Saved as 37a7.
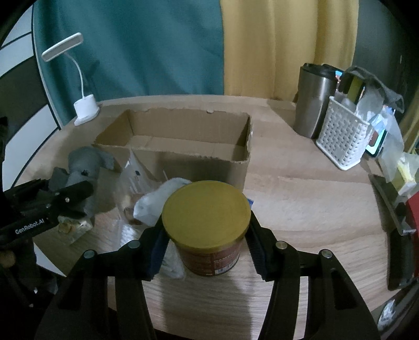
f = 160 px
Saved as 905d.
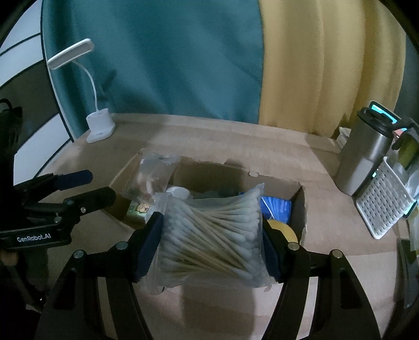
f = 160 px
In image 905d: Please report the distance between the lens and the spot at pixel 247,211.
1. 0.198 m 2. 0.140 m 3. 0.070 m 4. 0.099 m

4. 0.099 m

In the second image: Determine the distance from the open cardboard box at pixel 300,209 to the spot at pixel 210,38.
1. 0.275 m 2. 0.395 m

2. 0.395 m

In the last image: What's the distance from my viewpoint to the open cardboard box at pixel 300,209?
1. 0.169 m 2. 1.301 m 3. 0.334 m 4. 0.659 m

1. 0.169 m

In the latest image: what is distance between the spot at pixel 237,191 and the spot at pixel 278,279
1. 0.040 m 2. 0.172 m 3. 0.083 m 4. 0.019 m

2. 0.172 m

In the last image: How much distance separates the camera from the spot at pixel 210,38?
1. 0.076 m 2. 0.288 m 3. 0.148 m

2. 0.288 m

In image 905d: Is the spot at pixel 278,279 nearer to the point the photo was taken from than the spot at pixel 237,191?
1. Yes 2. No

1. Yes

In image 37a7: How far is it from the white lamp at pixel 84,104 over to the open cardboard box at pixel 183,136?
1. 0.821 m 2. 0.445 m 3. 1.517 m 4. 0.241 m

2. 0.445 m

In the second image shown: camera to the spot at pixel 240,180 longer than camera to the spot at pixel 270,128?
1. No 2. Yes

1. No

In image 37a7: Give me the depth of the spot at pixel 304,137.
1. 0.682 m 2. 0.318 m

2. 0.318 m

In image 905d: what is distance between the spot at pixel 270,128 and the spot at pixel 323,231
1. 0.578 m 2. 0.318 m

2. 0.318 m

